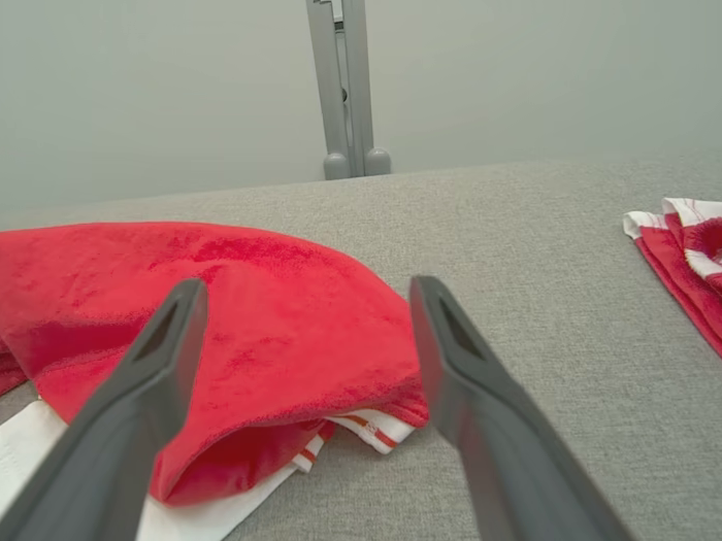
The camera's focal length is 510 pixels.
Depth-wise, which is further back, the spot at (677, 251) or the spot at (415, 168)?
The spot at (415, 168)
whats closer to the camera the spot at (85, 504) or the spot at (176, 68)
The spot at (85, 504)
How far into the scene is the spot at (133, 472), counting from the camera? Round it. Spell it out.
Seven centimetres
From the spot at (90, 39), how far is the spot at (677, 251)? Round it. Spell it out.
Seventy-nine centimetres
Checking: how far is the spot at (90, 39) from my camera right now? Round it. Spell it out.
Seventy-two centimetres
